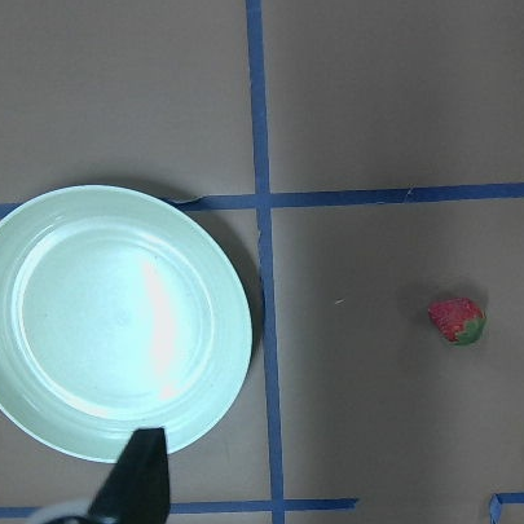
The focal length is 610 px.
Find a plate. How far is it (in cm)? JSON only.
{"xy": [108, 317], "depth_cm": 42.8}
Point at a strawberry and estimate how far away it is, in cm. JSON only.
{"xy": [458, 317], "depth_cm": 40.5}
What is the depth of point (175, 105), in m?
0.396
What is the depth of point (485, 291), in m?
0.424
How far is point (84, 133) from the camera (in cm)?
40.1
